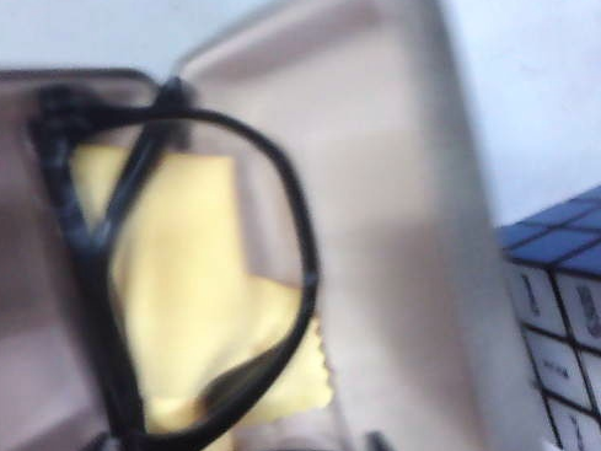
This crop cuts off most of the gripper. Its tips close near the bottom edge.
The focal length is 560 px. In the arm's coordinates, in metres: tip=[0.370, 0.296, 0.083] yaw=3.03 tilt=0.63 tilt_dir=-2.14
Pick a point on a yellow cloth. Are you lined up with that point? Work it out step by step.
Yellow cloth: at (200, 316)
Where the gripper would land if lowered straight down: (217, 391)
Error right in the picture ≈ -0.004 m
Error up in the picture ≈ 0.017 m
Picture right, in the arm's axes = (cos(yaw), sin(yaw)) = (cos(3.03), sin(3.03)) = (-0.994, 0.111)
Picture up, in the arm's axes = (-sin(yaw), cos(yaw)) = (-0.111, -0.994)
Move = error right × picture right + error up × picture up = -0.004 × (-0.994, 0.111) + 0.017 × (-0.111, -0.994) = (0.002, -0.017) m
Target = tip + move = (0.370, 0.296) + (0.002, -0.017) = (0.372, 0.279) m
Distance to move = √(0.002² + (-0.017)²) = 0.017 m
Lined up (within 0.02 m)? 0.017 < 0.02, so yes
